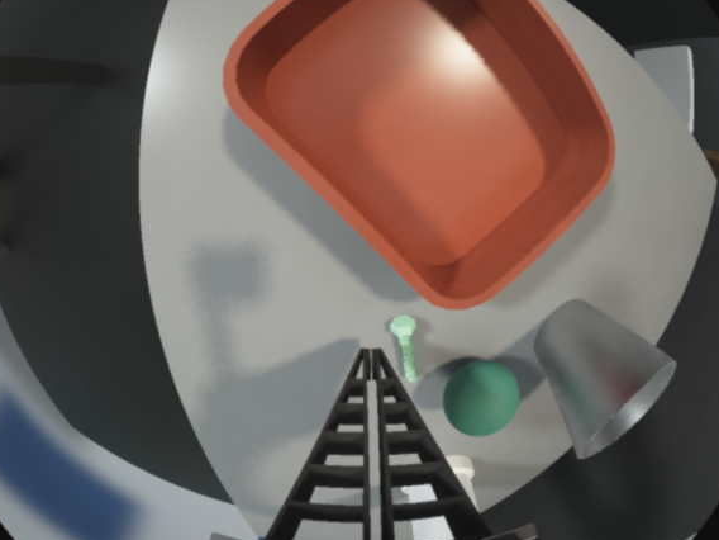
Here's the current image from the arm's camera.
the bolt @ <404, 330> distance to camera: 14.7 centimeters
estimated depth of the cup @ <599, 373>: 10.2 centimeters
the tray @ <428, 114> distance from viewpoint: 10.8 centimeters
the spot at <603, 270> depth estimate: 15.0 centimeters
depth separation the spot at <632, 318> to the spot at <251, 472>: 8.8 centimeters
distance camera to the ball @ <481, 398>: 13.6 centimeters
